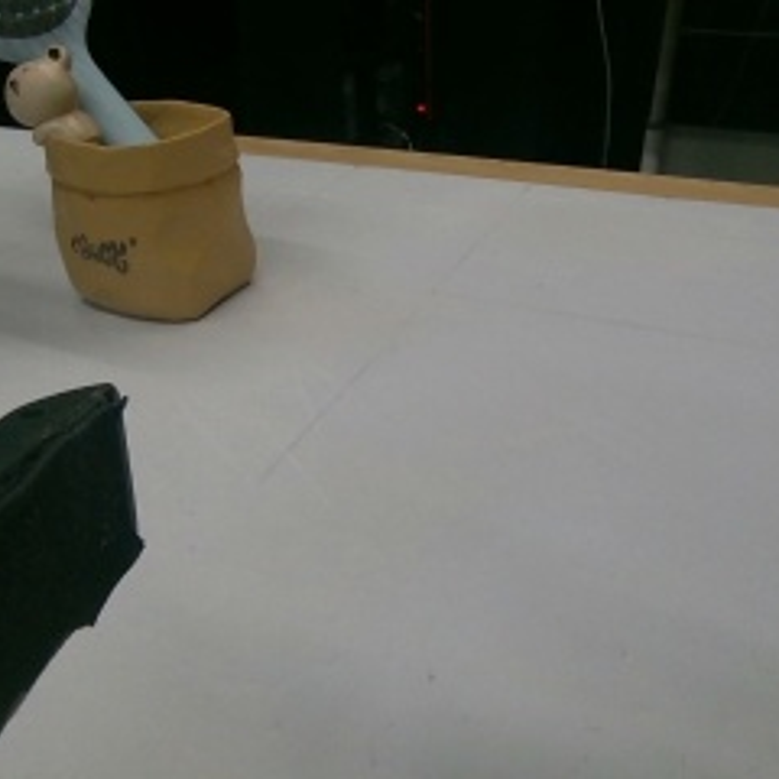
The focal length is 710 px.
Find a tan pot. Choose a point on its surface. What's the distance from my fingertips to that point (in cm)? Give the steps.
Where the fingertips would meet: pixel (473, 430), depth ≈ 11.2 cm
Tan pot: pixel (154, 235), depth ≈ 28.0 cm
Ahead = object depth - fingertip depth = 28.0 - 11.2 = 16.8 cm
Right of the fingertips ≈ -11.3 cm
Down from the fingertips ≈ -6.8 cm
Straight-line distance = sqrt(ahead^2 + right^2 + down^2) = sqrt(16.8^2 + (-11.3)^2 + (-6.8)^2) = 21.4 cm
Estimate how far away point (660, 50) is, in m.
1.486
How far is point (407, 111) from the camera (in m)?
2.002
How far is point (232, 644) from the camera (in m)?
0.171
